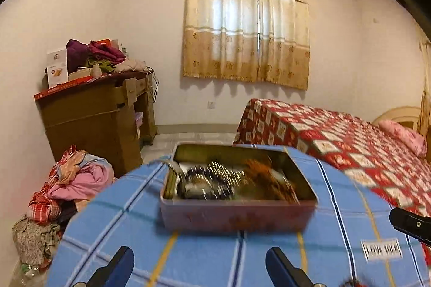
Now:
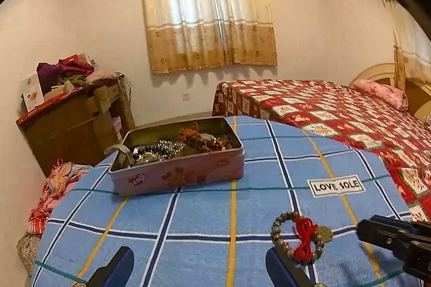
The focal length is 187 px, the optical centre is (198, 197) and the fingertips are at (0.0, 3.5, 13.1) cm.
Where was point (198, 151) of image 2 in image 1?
[267, 193]
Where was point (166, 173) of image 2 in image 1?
[234, 217]
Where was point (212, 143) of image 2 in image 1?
[284, 186]
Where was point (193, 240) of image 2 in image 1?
out of view
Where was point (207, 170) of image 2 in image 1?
[277, 220]
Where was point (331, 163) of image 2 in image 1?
[378, 223]
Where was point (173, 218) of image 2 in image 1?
[242, 277]
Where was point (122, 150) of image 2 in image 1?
[172, 168]
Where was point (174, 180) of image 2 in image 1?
[241, 225]
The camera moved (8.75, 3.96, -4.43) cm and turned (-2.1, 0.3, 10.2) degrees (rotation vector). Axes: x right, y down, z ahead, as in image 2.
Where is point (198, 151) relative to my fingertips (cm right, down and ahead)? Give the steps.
In image 1: (267, 193)
Lens distortion: small
Corrected for the turn = (267, 193) rotated by (2.1, -0.3, -10.2) degrees = (264, 174)
Shift in x = 264 − 198 = 66 px
Pixels from centre = 264 − 198 = 66 px
Depth = (focal length × move right − pixels from centre × move ahead) ÷ shift = (187 × 8.75 − 66 × (-4.43)) ÷ 66 = (1636.25 − (-292.38)) ÷ 66 = 1928.63 ÷ 66 = 29.2 cm
Right of the camera ≈ -0.1 cm
Down from the camera ≈ -7.4 cm
Offset = (right, down, depth) − fingertips = (-0.1, -7.4, 29.2) − (0.0, 3.5, 13.1) = (-0.1, -10.9, 16.1) cm
Would the fingertips close on that exact spot? no
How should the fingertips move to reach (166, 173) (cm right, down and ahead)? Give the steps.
In image 1: (234, 217)
Lens distortion: small
Corrected for the turn = (234, 217) rotated by (2.1, -0.3, -10.2) degrees = (235, 204)
Shift in x = 235 − 166 = 69 px
Pixels from centre = 235 − 198 = 37 px
Depth = (focal length × move right − pixels from centre × move ahead) ÷ shift = (187 × 8.75 − 37 × (-4.43)) ÷ 69 = (1636.25 − (-163.91)) ÷ 69 = 1800.16 ÷ 69 = 26.1 cm
Right of the camera ≈ -4.7 cm
Down from the camera ≈ -3.4 cm
Offset = (right, down, depth) − fingertips = (-4.7, -3.4, 26.1) − (0.0, 3.5, 13.1) = (-4.7, -6.9, 13.0) cm
Would the fingertips close on that exact spot? no
